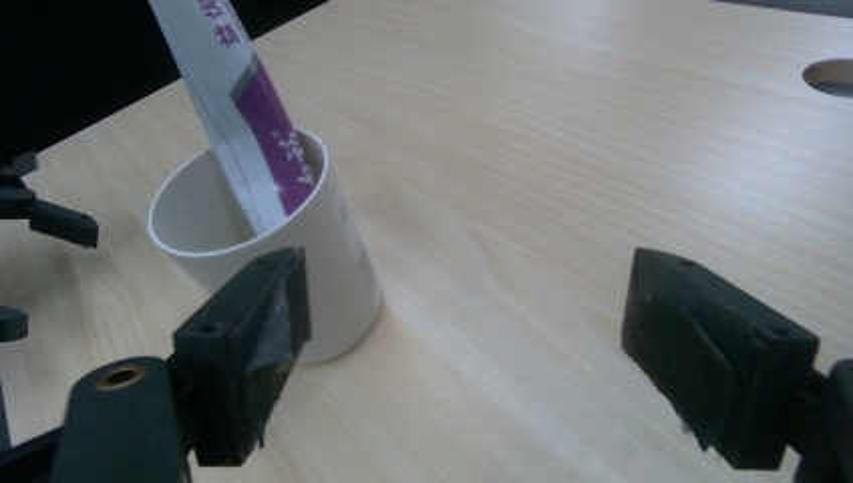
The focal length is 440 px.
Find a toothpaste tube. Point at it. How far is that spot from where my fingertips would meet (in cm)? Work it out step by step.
Where the fingertips would meet: pixel (460, 266), depth ≈ 11.2 cm
Toothpaste tube: pixel (246, 125), depth ≈ 17.7 cm
Ahead = object depth - fingertip depth = 17.7 - 11.2 = 6.5 cm
Right of the fingertips ≈ -8.1 cm
Down from the fingertips ≈ -5.3 cm
Straight-line distance = √(ahead² + right² + down²) = √(6.5² + (-8.1)² + (-5.3)²) = 11.7 cm
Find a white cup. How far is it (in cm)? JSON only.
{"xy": [200, 228], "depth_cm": 19.7}
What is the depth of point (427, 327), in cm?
23.0
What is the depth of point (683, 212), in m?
0.247
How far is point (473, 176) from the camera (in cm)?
30.0
